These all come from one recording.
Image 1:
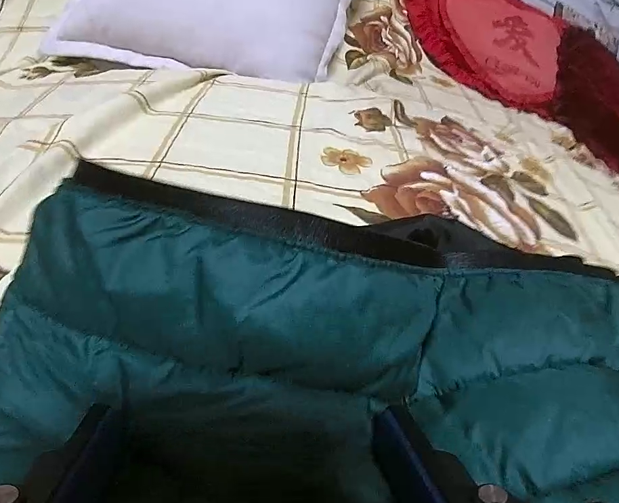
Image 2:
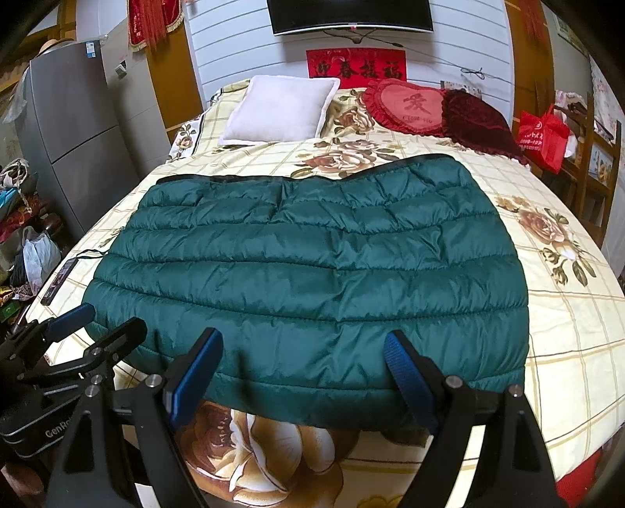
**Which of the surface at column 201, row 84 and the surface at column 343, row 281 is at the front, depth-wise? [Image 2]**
The surface at column 343, row 281 is nearer.

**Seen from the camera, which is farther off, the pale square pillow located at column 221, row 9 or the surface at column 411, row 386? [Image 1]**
The pale square pillow located at column 221, row 9 is farther.

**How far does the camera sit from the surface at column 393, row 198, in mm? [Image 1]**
339 millimeters, roughly.

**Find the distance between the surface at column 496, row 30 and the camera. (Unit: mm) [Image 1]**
The depth is 753 millimeters.

